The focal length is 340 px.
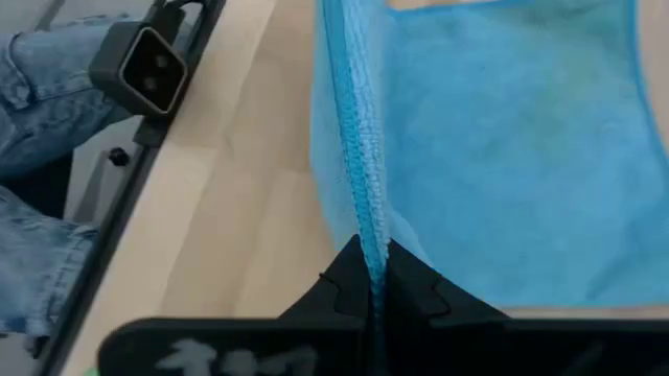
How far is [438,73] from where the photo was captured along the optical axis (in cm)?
21.3

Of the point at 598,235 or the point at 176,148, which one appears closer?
the point at 598,235

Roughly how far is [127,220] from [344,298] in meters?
0.199

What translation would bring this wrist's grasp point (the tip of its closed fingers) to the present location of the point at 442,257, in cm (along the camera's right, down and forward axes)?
(4.7, 1.8, 7.2)

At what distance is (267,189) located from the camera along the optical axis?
0.673ft

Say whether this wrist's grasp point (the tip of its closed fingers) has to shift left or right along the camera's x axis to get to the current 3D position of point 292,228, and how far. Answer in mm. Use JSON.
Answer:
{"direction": "left", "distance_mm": 35}

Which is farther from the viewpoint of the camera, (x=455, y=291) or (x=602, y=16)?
(x=602, y=16)

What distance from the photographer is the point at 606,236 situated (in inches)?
6.77

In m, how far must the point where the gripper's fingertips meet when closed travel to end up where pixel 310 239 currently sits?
0.087

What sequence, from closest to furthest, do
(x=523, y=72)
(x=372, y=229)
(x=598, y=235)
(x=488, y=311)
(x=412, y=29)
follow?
(x=488, y=311) → (x=372, y=229) → (x=598, y=235) → (x=523, y=72) → (x=412, y=29)

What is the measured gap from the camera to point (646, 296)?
16.2 cm

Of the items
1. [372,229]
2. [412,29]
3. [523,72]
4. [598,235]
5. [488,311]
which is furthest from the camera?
[412,29]

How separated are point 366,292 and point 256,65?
206mm

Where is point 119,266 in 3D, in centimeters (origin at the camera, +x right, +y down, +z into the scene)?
(-13.1, 4.7, 20.4)

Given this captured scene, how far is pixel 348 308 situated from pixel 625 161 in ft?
0.654

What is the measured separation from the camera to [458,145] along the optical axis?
0.197 meters

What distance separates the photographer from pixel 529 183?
7.29 inches

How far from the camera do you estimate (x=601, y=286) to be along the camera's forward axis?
16.6 centimetres

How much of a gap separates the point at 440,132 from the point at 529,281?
3.69 inches

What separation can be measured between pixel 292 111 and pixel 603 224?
18.6 cm

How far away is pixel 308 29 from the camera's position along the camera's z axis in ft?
0.776

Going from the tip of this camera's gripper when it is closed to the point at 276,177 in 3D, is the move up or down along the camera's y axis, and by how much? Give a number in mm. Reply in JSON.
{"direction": "up", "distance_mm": 26}

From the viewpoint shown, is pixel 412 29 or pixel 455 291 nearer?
pixel 455 291

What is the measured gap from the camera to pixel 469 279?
0.176 meters

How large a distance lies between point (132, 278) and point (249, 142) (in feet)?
0.353

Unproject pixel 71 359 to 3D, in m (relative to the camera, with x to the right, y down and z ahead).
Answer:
(-0.150, 0.097, 0.192)

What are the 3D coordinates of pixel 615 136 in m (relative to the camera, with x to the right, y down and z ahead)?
(0.155, -0.030, 0.186)
